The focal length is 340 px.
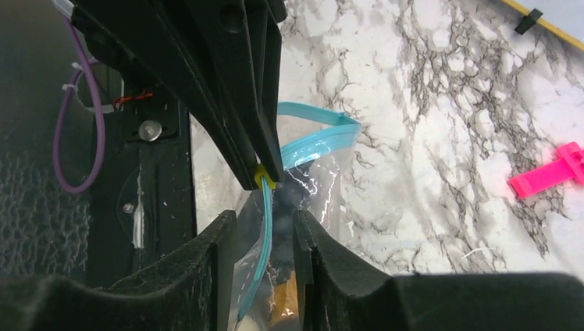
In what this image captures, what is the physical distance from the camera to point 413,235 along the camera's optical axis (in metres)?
0.38

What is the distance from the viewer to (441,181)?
401 mm

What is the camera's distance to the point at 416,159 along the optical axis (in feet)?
1.35

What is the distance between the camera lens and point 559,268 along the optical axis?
0.37m

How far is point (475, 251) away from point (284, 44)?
0.35 m

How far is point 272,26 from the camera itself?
0.17m

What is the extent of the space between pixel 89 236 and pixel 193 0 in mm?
366

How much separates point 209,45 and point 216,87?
0.060 ft

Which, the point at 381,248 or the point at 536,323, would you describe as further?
the point at 381,248

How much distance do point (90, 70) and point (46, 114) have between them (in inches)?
6.29

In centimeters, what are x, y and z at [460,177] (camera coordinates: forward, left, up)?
(40.3, -19.8, -1.4)

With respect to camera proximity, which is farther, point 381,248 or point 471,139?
point 471,139

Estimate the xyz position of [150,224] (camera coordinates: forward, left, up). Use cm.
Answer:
(38.7, 16.6, -6.9)

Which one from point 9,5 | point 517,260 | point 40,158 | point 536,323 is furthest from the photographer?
point 9,5

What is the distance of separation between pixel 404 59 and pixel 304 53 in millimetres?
134

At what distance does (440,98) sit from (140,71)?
378 millimetres

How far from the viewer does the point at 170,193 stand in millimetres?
399

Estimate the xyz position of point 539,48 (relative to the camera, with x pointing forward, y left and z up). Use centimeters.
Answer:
(46.4, -33.1, 15.7)

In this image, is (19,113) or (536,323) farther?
(19,113)

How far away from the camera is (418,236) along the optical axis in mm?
379

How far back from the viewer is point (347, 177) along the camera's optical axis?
40.4 cm

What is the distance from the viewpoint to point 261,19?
15.1 centimetres

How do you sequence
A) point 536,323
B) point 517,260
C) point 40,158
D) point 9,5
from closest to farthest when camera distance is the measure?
point 536,323
point 517,260
point 40,158
point 9,5
